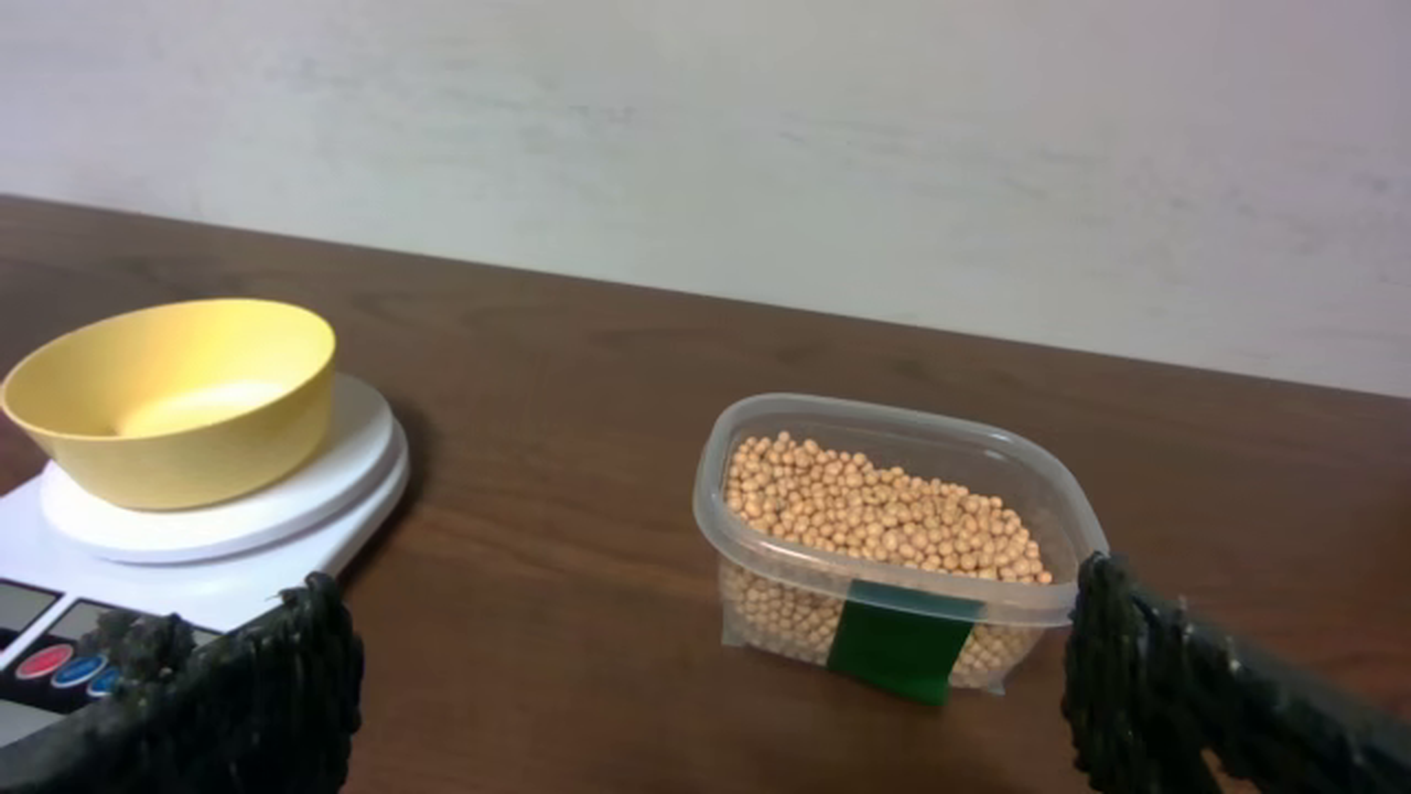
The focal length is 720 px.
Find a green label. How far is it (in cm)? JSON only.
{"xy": [898, 647], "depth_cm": 26.9}
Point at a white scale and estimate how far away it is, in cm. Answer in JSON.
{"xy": [203, 563], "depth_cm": 28.4}
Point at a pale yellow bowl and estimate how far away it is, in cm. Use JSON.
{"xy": [173, 400], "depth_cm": 33.8}
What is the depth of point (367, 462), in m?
0.330
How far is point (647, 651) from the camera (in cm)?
29.6
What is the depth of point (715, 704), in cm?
27.8
